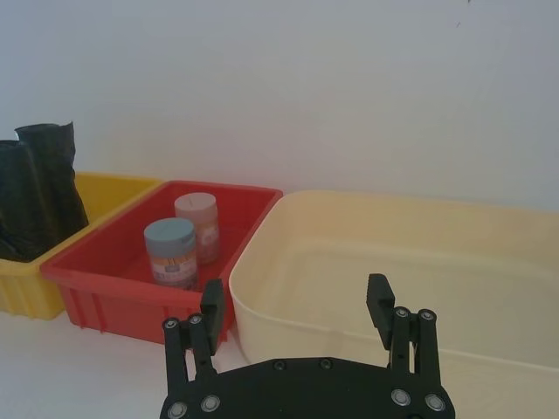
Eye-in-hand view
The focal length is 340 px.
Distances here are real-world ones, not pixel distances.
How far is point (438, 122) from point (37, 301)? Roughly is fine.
roughly 50 cm
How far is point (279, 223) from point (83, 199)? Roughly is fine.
roughly 32 cm
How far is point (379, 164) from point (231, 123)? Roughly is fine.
roughly 23 cm
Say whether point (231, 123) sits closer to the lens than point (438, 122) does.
no
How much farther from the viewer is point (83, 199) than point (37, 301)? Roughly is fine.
Something like 18 cm.
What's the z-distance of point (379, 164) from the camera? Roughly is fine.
Somewhere near 48 cm.
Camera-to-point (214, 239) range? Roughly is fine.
It's about 43 cm away.
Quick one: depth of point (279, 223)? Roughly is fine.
Point (279, 223) sits about 42 cm away.
